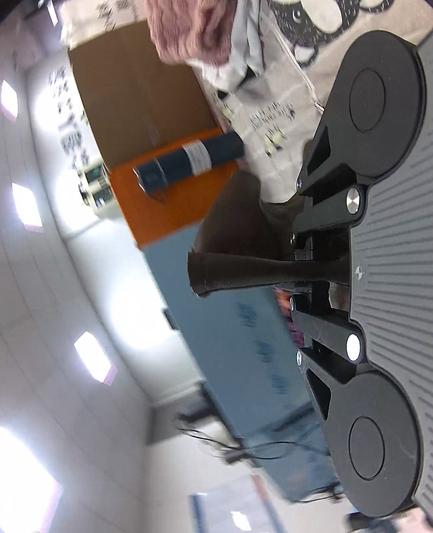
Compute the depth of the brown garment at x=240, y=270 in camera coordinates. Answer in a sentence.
From where the picture was taken, the brown garment at x=240, y=270 is about 0.3 ft away.
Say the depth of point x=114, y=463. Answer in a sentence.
From where the picture was taken, point x=114, y=463 is about 6.7 ft away.
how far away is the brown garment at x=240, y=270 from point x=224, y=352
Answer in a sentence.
The distance separating point x=224, y=352 and the brown garment at x=240, y=270 is roughly 1.5 ft.
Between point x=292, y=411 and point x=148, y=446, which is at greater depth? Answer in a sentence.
Comparing point x=292, y=411 with point x=148, y=446, the object at greater depth is point x=148, y=446.
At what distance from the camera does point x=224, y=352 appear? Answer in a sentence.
The z-distance from the camera to point x=224, y=352 is 1.6 ft.
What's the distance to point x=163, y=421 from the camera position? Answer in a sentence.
From where the picture was taken, point x=163, y=421 is about 11.7 ft away.
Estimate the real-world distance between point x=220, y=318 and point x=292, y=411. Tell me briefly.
Straight-line distance, point x=220, y=318 to point x=292, y=411: 0.9 ft.
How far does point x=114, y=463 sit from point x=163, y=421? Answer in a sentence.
The distance from point x=163, y=421 to point x=114, y=463 is 5.2 ft.
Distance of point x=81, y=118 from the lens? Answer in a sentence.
The camera depth at point x=81, y=118 is 10.8 ft.
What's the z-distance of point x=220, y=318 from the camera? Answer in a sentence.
The estimated depth of point x=220, y=318 from the camera is 1.7 ft.
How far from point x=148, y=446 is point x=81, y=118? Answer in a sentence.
From point x=81, y=118 to point x=148, y=446 it is 18.5 ft.
